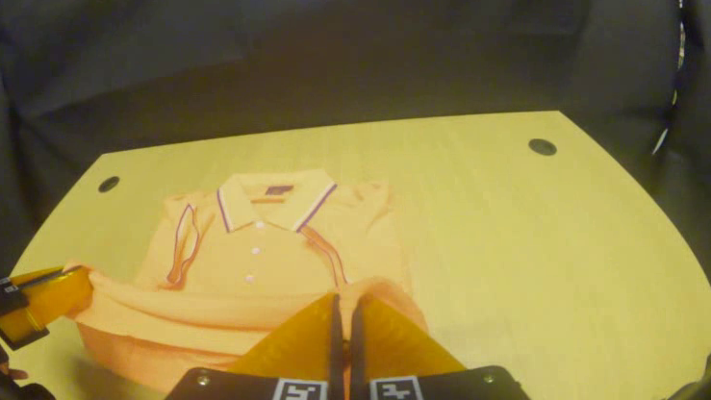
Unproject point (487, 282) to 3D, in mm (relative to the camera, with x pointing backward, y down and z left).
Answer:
(-298, 102, -140)

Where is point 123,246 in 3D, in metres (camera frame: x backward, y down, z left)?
(-0.352, 0.088, 0.335)

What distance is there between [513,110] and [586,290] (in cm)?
44.2

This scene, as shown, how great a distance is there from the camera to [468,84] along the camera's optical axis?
504 mm

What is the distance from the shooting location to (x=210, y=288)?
304 millimetres

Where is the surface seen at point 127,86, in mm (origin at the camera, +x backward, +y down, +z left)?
(-449, -245, 456)

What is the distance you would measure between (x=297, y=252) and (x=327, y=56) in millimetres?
352

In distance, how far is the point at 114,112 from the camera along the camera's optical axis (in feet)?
1.60

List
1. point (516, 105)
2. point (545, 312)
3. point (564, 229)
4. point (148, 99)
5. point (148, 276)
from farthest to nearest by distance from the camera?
point (516, 105), point (148, 99), point (564, 229), point (148, 276), point (545, 312)

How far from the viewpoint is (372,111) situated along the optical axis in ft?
1.78

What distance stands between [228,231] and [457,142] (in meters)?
0.39

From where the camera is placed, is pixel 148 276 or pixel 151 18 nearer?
pixel 148 276

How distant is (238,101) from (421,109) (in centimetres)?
34.4

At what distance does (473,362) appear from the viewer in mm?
232

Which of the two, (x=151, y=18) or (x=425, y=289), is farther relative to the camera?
(x=151, y=18)

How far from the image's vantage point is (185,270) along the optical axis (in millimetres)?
314

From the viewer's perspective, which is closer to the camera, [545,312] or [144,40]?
[545,312]

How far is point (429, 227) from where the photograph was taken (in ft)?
1.20

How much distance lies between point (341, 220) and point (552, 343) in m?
0.29

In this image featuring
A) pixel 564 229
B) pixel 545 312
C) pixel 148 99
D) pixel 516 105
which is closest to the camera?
pixel 545 312

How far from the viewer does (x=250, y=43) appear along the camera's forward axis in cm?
42.2

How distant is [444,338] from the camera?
257mm

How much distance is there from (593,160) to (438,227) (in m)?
0.34
